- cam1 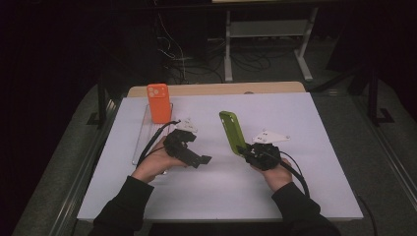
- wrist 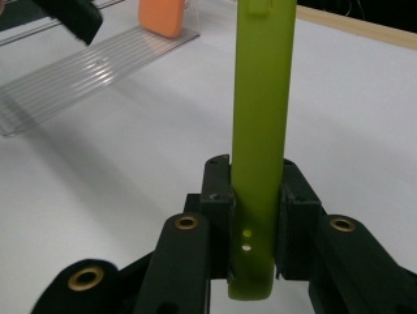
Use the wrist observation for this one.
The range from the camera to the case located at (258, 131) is 3.0 inches.
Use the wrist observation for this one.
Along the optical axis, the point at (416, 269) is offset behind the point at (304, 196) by 3.1 inches.
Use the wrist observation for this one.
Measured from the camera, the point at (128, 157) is 9.0 inches away.
